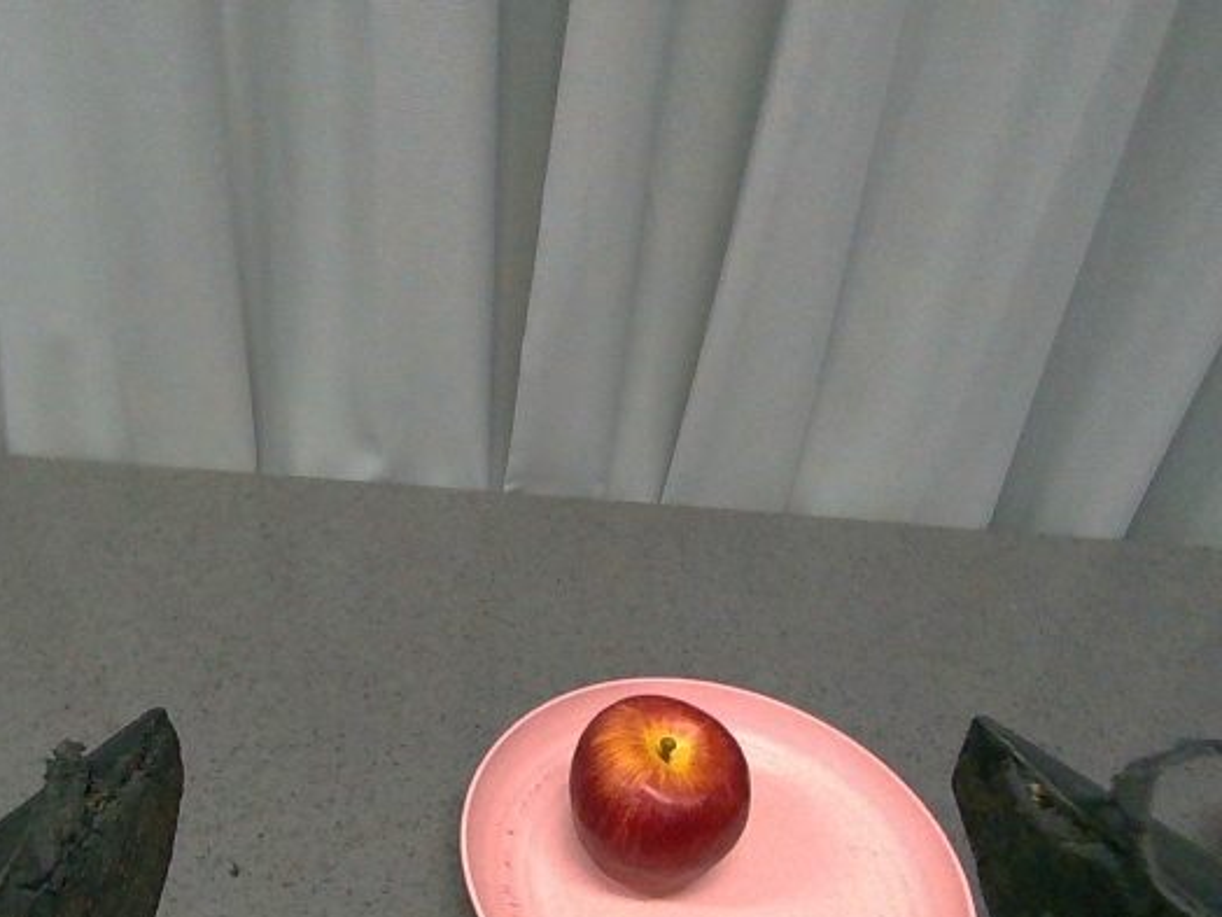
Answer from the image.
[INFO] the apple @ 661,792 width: 8.1 cm
